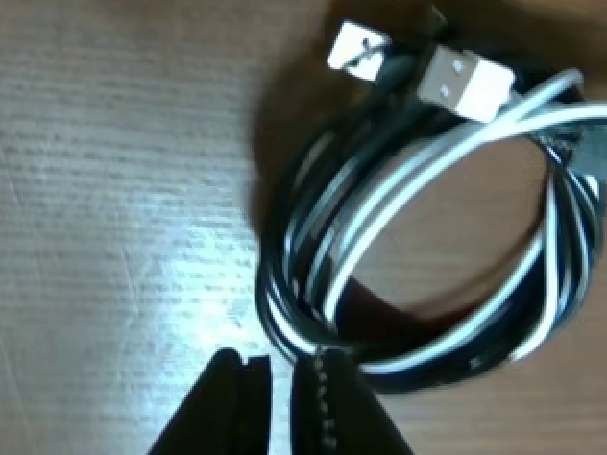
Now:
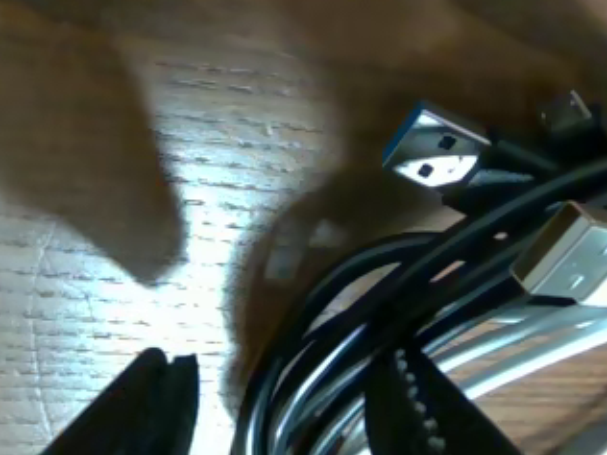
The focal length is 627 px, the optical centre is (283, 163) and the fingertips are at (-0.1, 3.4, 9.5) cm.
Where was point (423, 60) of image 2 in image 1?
out of view
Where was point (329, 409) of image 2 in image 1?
[320, 232]
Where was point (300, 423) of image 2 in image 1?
[302, 244]
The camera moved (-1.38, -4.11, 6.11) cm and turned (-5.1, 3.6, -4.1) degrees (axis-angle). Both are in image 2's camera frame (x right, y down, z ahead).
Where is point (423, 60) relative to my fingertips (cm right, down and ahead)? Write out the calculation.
Match in image 1: out of view, so can't triangulate
Depth by eye: about 9.7 cm
Right of the camera = (x - centre x) * depth / focal length = (423 - 283) * 9.7 / 627 = 2.2 cm
Down from the camera = (y - centre y) * depth / focal length = (60 - 163) * 9.7 / 627 = -1.6 cm
From the fingertips = (right, down, depth) - fingertips = (2.2, -1.6, 9.7) - (-0.1, 3.4, 9.5) = (2.3, -5.0, 0.2) cm
Would the fingertips close on that exact spot? no
